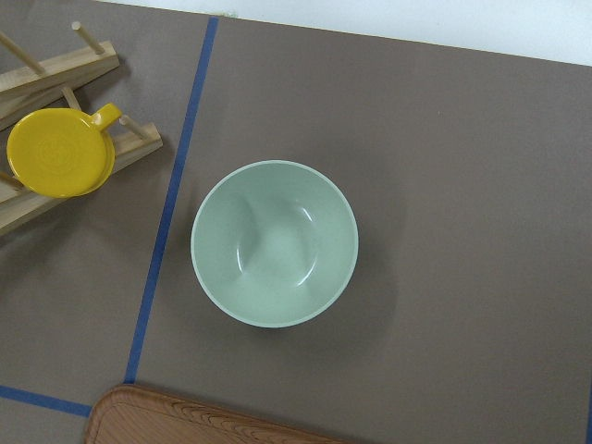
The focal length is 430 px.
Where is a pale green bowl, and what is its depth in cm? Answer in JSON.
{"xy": [274, 235], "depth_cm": 39.2}
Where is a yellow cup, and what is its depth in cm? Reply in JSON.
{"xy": [60, 152], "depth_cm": 32.0}
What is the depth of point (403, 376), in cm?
37.3
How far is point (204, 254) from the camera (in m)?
0.35
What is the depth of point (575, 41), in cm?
46.8
